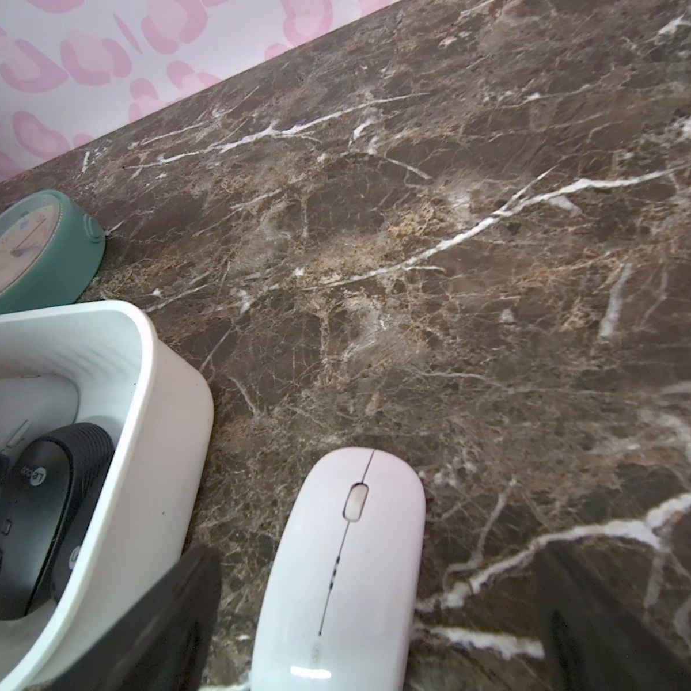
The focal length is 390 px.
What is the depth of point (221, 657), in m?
0.177
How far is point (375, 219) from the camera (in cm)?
26.6
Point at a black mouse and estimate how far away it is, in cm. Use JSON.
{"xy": [61, 464], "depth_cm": 21.4}
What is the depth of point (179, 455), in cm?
19.3
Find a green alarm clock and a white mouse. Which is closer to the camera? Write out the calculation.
Green alarm clock: at (30, 262), depth: about 31.0 cm
White mouse: at (334, 629), depth: about 14.0 cm
Depths: 14.0 < 31.0
Answer: white mouse
